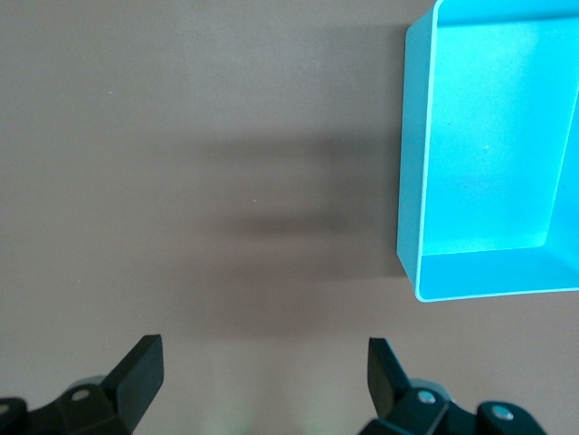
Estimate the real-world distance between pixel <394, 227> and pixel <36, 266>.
about 19.8 inches

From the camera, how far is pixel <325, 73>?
about 16.6 inches

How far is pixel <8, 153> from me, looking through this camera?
about 17.1 inches

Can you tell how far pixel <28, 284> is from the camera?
about 19.4 inches

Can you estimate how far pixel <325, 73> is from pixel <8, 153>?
about 16.0 inches

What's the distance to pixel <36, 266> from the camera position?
about 19.1 inches

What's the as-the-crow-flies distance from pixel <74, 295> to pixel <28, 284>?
about 2.5 inches

